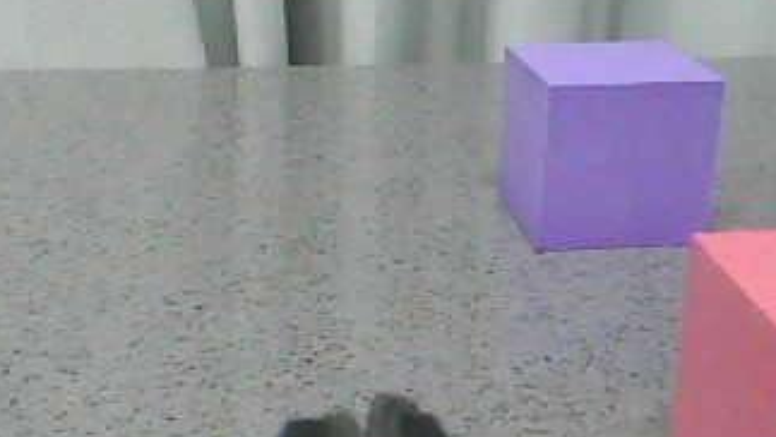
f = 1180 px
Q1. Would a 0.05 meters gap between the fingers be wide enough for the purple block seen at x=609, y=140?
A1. Nope

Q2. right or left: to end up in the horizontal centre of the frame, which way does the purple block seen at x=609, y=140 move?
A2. left

